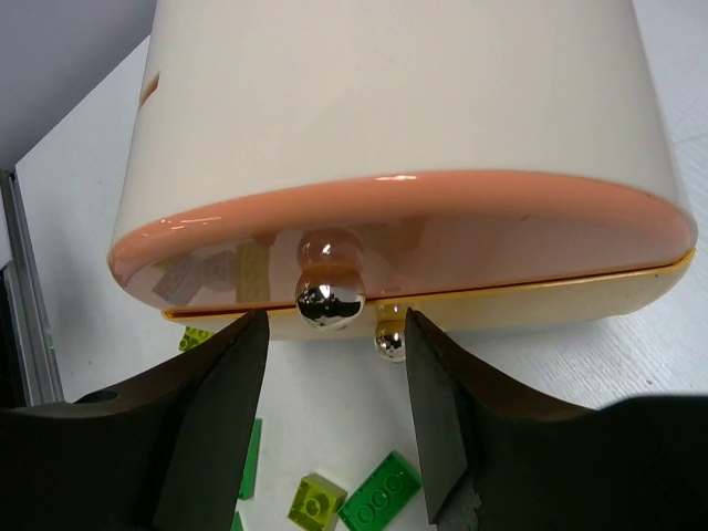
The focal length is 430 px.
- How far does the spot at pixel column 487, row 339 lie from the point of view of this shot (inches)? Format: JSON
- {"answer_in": 12.5}
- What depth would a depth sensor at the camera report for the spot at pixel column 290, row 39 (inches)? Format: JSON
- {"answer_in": 4.6}
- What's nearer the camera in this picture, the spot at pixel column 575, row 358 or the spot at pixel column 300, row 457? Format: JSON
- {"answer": "spot at pixel column 575, row 358"}
